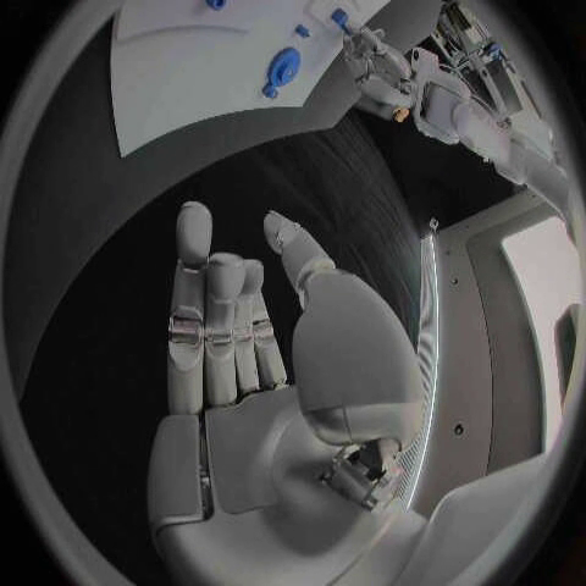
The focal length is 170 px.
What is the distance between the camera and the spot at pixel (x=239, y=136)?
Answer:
267 millimeters
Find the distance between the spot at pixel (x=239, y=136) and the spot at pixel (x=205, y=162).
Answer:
83 millimeters
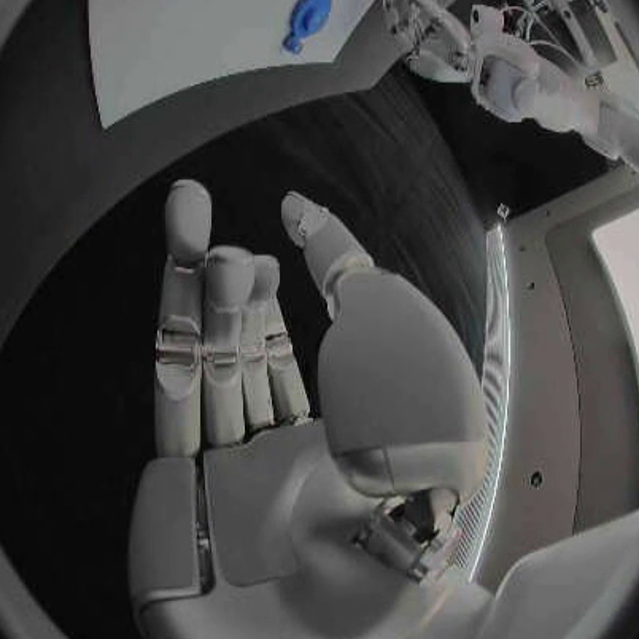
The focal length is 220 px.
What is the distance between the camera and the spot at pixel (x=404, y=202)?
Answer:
1240 millimeters
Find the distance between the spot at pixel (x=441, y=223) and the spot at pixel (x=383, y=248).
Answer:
946 millimeters
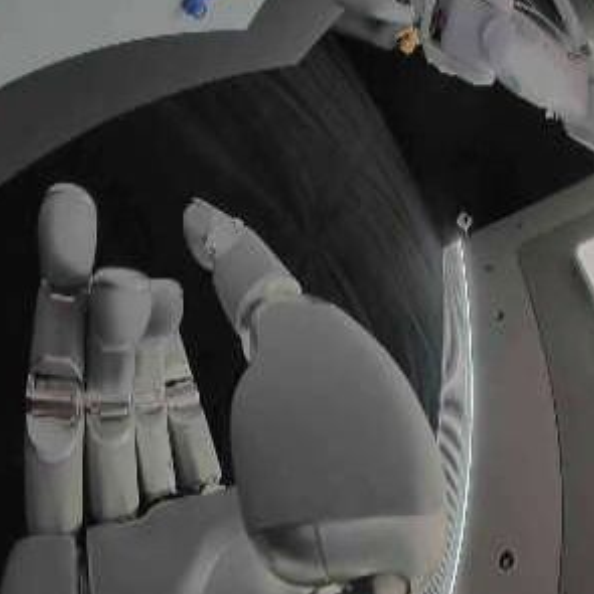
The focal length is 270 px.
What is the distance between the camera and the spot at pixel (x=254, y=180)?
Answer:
986 millimeters
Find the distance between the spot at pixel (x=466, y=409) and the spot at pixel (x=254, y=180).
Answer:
2111 millimeters
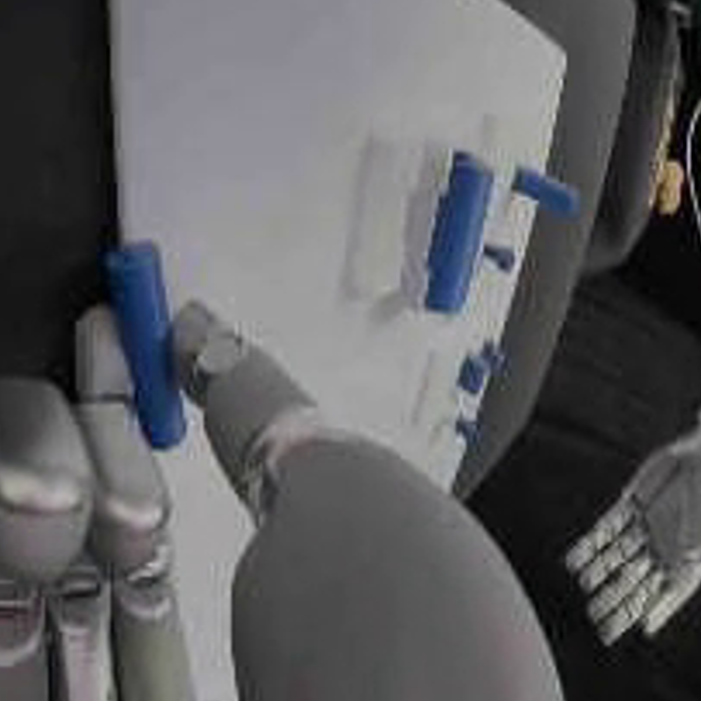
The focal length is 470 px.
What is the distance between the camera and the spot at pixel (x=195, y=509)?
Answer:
181 millimeters
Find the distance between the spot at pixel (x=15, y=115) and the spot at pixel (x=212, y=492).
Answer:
140 millimeters
